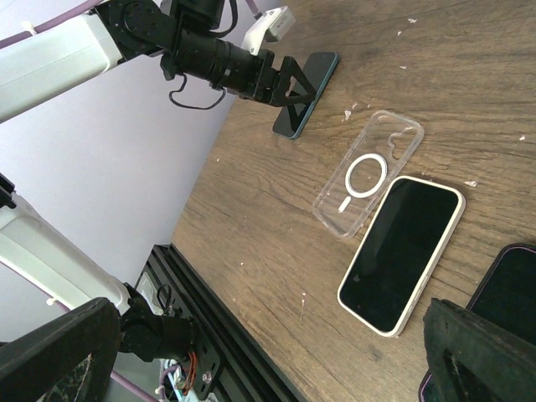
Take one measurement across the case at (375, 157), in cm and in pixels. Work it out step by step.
Real size ~ 15.7 cm
Opposite edges: (327, 227), (404, 117)
Size in the image = sqrt((404 - 327)**2 + (227 - 117)**2) = 134 px
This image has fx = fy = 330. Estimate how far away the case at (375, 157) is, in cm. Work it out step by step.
Distance = focal length * real size / size in the image = 330 * 15.7 / 134 = 38.7 cm
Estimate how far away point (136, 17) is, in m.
0.345
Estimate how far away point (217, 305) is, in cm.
52.4
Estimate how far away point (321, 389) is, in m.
0.339
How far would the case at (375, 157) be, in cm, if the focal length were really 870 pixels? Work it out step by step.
Distance = focal length * real size / size in the image = 870 * 15.7 / 134 = 101.9 cm
